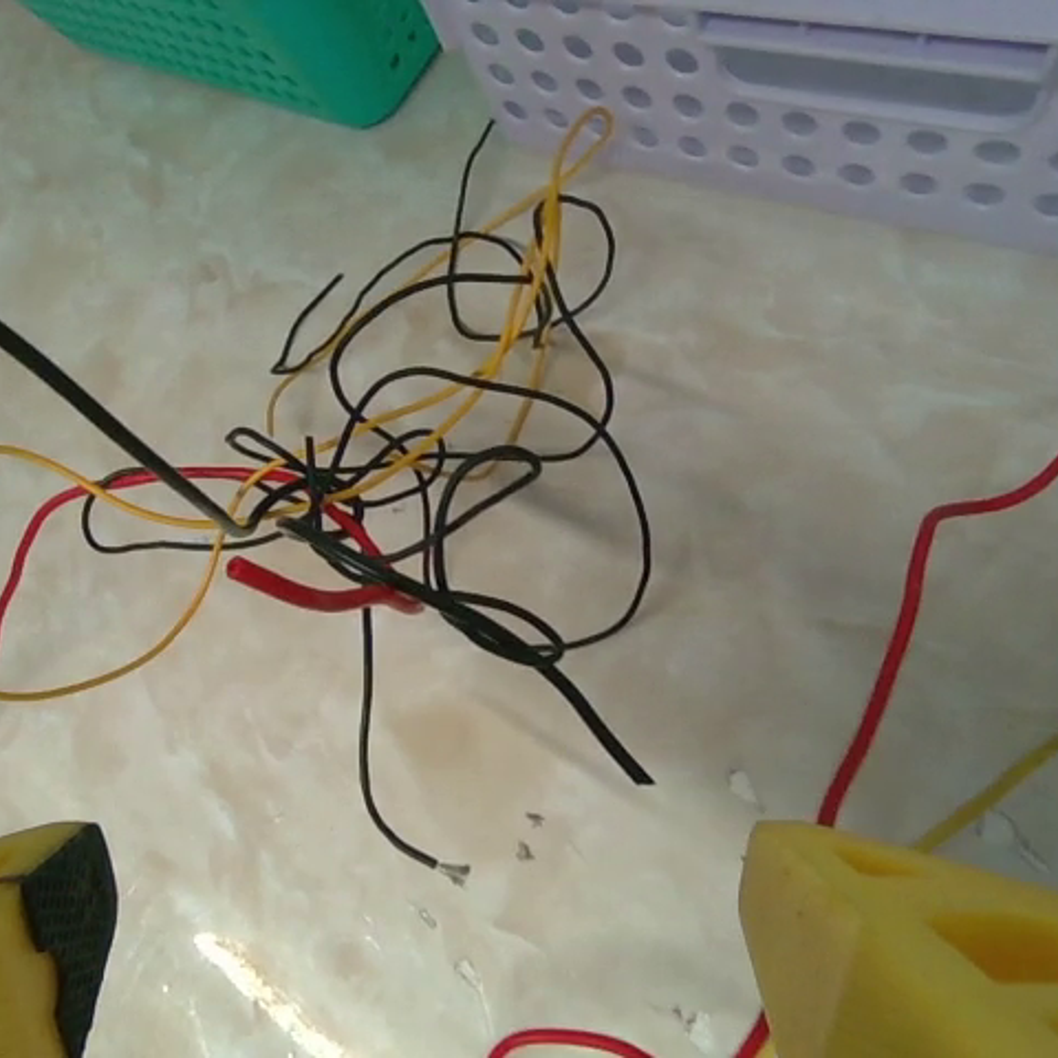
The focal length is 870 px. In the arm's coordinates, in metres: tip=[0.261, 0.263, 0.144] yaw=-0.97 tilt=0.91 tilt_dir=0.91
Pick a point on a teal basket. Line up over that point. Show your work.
Teal basket: at (336, 60)
Spot straight below the gripper: (626, 885)
Gap right in the image ≈ -0.062 m
Gap up in the image ≈ 0.250 m
Image right, in the arm's axes = (cos(yaw), sin(yaw)) = (cos(-0.97), sin(-0.97)) = (0.565, -0.825)
Image up, in the arm's axes = (-sin(yaw), cos(yaw)) = (0.825, 0.565)
Move = gap right · image right + gap up · image up = -0.062 · (0.565, -0.825) + 0.250 · (0.825, 0.565) = (0.171, 0.192) m
Goal = tip + move = (0.261, 0.263) + (0.171, 0.192) = (0.432, 0.455) m
Distance to move = √(0.171² + 0.192²) = 0.257 m
Lined up already (within 0.02 m)? 0.257 ≥ 0.02, so no
